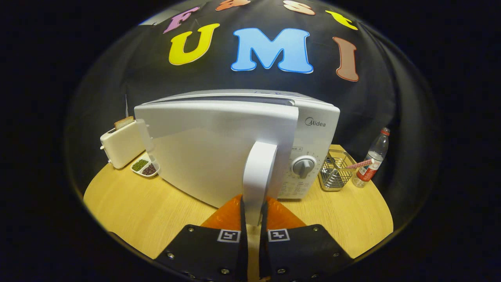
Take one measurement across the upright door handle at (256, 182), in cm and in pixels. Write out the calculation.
Physical span ≈ 2.0 cm
Endpoints: (242, 180), (267, 185)
Span in pixels = √((267 - 242)² + (185 - 180)²) = 25 px
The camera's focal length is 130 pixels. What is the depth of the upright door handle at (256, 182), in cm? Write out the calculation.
Depth = focal length · physical span / span in pixels = 130 · 2.0 / 25 = 10.4 cm
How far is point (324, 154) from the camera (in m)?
0.178
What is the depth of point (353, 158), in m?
0.558
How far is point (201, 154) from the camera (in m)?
0.141
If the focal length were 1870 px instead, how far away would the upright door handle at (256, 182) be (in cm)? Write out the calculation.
Depth = focal length · physical span / span in pixels = 1870 · 2.0 / 25 = 149.6 cm
